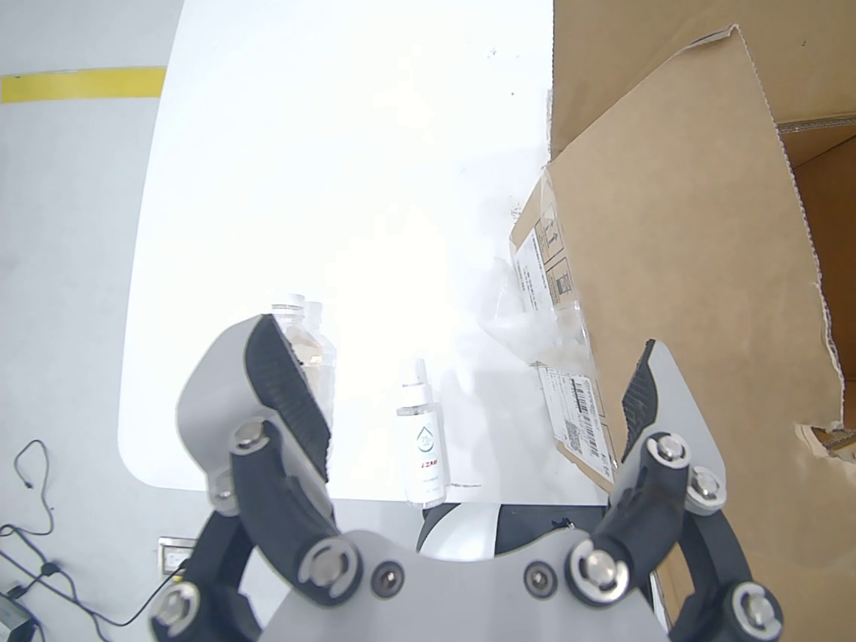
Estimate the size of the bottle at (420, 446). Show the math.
Real size ≈ 14.0 cm
Edge pixels: (408, 360), (430, 508)
Size in the image = √((430 − 408)² + (508 − 360)²) = 150 px
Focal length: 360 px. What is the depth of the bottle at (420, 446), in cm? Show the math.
Depth = focal length × real size / size in the image = 360 × 14.0 / 150 = 33.6 cm
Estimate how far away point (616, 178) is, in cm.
18.3
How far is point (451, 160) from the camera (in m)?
0.395
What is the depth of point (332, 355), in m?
0.373
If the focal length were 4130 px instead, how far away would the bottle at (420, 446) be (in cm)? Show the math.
Depth = focal length × real size / size in the image = 4130 × 14.0 / 150 = 385.5 cm
